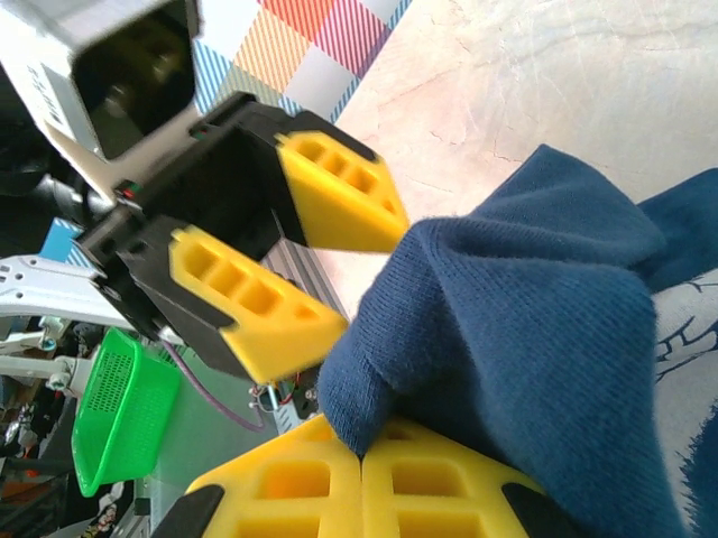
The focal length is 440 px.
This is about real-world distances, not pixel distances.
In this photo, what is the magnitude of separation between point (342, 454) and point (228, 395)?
0.631 metres

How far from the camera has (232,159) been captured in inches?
7.14

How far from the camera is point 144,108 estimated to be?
0.141 m

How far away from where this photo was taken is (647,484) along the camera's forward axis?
0.058 meters

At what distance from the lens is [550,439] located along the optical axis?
2.41 inches

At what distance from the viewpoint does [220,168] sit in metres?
0.178

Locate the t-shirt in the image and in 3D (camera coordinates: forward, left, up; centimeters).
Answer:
(527,325), at (6.2, -2.5, -0.8)

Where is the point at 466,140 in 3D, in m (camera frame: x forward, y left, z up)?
(0.439, -0.112, 0.130)

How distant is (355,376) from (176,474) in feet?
2.502

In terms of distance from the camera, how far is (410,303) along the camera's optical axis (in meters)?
0.071

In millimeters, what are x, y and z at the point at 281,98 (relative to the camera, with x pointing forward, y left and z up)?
(685, 113, 269)

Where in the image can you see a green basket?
[113, 416]

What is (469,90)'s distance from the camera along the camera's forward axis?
460mm

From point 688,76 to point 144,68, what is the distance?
0.336 metres

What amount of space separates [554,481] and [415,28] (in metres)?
0.632

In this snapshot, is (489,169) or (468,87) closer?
(489,169)

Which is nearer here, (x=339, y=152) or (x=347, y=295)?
(x=339, y=152)

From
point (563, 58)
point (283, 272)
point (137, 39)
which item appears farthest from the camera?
point (283, 272)

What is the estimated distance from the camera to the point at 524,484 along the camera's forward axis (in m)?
0.063
